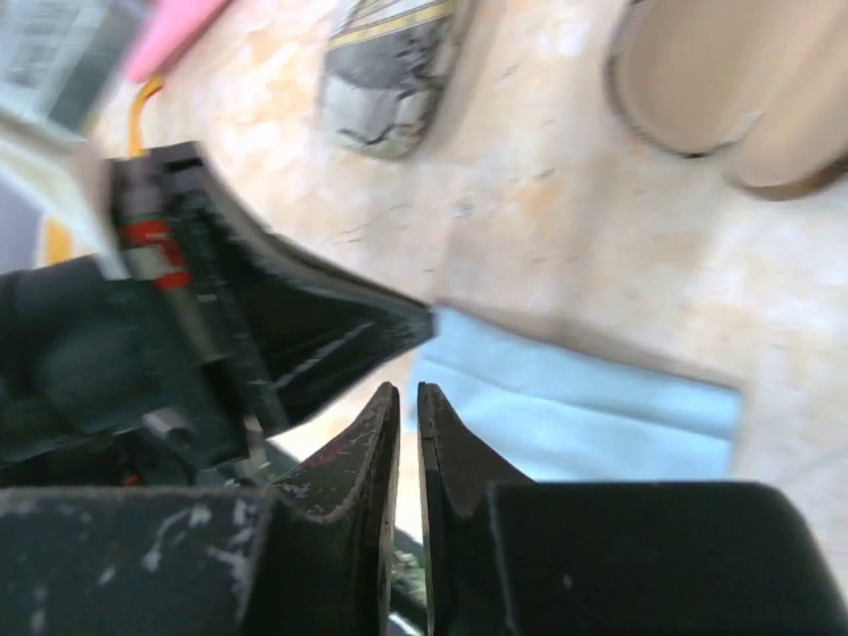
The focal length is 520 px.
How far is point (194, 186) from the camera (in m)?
0.14
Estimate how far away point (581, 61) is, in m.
0.22
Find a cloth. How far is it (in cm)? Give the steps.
Position in the image: (570, 416)
Opposite edges: (414, 371), (729, 462)
Apparent size = √((729 − 414)² + (462 − 371)²) = 328 px
Real size ≈ 14.0 cm
Distance = focal length × real size ÷ apparent size = 520 × 14.0 ÷ 328 = 22.2 cm
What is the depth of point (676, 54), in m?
0.19
